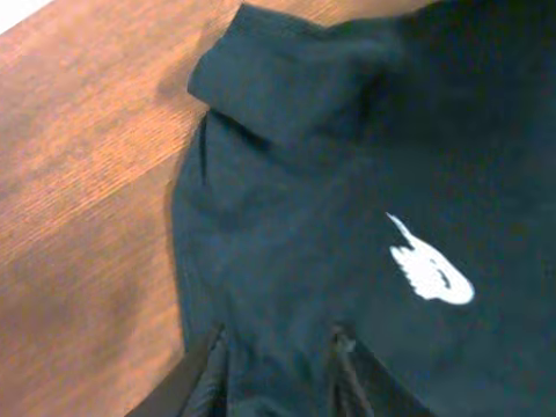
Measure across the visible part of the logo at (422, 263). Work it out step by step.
True size ≈ 2.2 cm
Edges: (406, 280), (437, 249)
Apparent size = sqrt((437 - 406)^2 + (280 - 249)^2) = 44 px
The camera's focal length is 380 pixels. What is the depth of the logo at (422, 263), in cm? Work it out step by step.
Depth = focal length * true size / apparent size = 380 * 2.2 / 44 = 19.0 cm
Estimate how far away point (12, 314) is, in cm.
20.8
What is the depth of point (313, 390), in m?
0.182
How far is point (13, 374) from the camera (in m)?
0.201
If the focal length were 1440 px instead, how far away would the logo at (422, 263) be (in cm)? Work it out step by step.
Depth = focal length * true size / apparent size = 1440 * 2.2 / 44 = 72.0 cm
